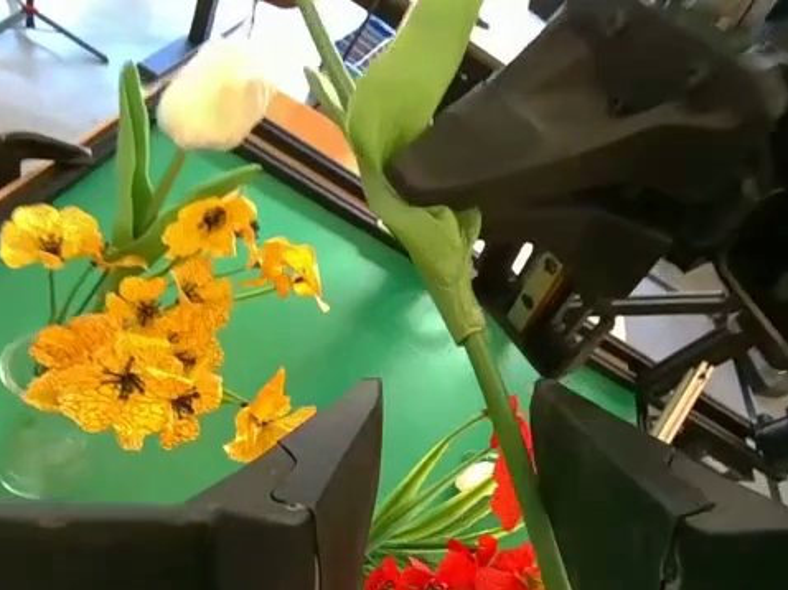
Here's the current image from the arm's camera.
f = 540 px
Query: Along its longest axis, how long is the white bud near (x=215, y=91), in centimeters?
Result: 4.4 centimeters
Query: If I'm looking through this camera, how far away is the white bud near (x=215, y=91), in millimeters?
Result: 186 millimeters
